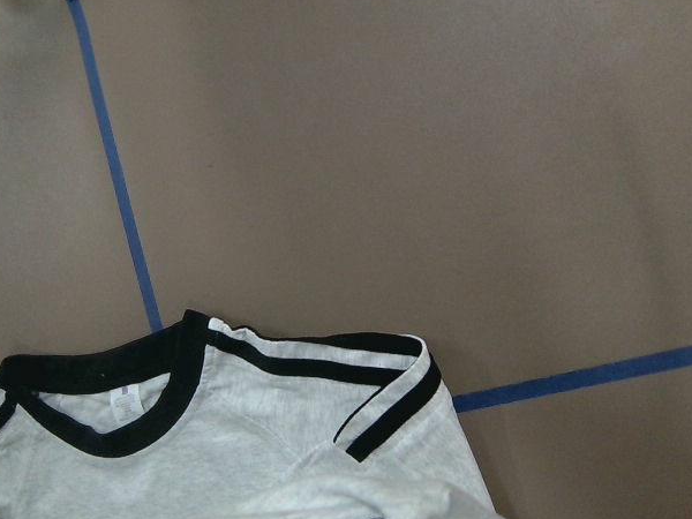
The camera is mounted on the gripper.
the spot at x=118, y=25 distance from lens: 0.382 m
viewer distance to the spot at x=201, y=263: 0.361 m
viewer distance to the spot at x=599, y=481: 0.279 m
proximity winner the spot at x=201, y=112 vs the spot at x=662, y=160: the spot at x=662, y=160
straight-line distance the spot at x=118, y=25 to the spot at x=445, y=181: 0.263 m
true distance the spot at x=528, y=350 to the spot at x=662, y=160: 0.119 m
